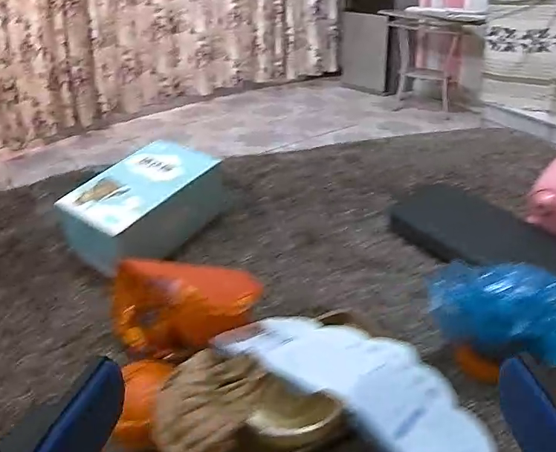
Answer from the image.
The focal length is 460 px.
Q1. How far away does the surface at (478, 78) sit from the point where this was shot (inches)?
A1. Close to 88.9 in.

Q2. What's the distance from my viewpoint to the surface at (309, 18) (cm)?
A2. 271.4 cm.

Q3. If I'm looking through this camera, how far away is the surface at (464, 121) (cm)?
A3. Roughly 221.4 cm from the viewpoint.

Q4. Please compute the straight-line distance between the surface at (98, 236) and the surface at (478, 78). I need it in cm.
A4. It's about 245.2 cm.

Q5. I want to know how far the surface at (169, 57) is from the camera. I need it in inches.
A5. Its depth is about 92.8 in.

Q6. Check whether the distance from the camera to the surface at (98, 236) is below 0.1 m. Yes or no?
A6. No

